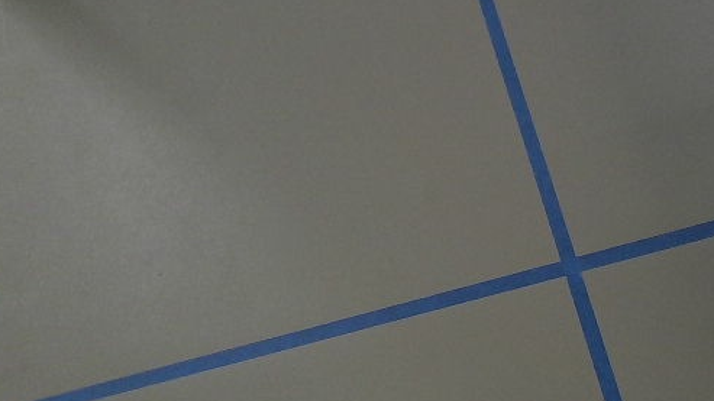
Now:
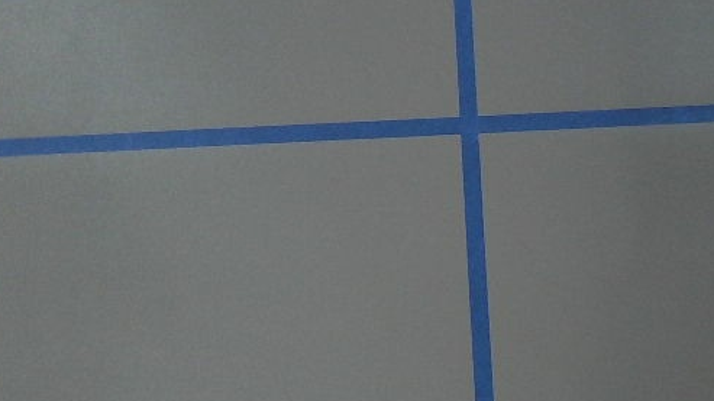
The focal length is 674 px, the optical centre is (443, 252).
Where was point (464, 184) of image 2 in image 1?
[579, 319]
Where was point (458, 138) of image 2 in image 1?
[564, 279]
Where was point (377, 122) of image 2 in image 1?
[491, 281]
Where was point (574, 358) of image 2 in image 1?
out of view
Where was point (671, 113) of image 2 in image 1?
out of view
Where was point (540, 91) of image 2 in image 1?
[626, 224]
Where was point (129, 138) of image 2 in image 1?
[287, 339]
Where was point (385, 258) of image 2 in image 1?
[526, 399]
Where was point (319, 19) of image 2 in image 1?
[423, 206]
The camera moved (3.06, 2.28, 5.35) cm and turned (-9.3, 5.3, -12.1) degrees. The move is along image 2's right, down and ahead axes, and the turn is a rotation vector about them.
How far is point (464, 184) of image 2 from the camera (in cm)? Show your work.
Same point in image 1: (579, 319)
Lens distortion: small
Without the rotation = (579, 319) rotated by (9.3, -5.3, 12.1) degrees = (510, 230)
Parallax in x = 510 - 464 = 46 px
Pixels from centre = 510 - 443 = 67 px
Depth = (focal length * move right - pixels from centre * move ahead) / parallax = (674 * 3.06 - 67 * 5.35) / 46 = (2062.44 - 358.45) / 46 = 1703.99 / 46 = 37.0 cm
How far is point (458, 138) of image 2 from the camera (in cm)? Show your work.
Same point in image 1: (564, 279)
Lens distortion: small
Without the rotation = (564, 279) rotated by (9.3, -5.3, 12.1) degrees = (504, 188)
Parallax in y = 188 - 138 = 50 px
Pixels from centre = 188 - 252 = -64 px
Depth = (focal length * move down - pixels from centre * move ahead) / parallax = (674 * 2.28 - (-64) * 5.35) / 50 = (1536.72 - (-342.4)) / 50 = 1879.12 / 50 = 37.6 cm
